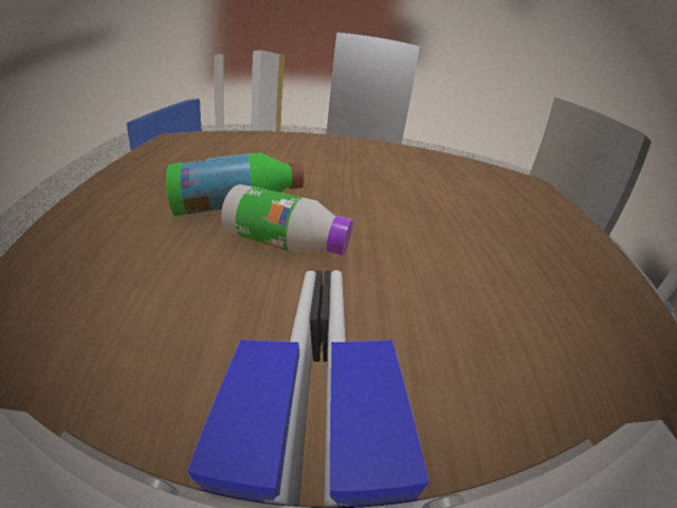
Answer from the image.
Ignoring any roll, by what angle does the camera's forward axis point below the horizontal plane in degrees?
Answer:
39°
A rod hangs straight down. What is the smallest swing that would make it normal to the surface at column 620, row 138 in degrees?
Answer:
90°
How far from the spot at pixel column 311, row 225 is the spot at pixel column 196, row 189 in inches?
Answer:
5.1 inches
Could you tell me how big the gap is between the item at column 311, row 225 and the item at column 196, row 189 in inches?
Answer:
0.3 inches
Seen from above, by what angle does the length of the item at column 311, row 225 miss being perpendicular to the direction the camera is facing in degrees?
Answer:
17°
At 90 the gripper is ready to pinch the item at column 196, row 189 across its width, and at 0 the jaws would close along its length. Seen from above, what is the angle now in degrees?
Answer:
20°
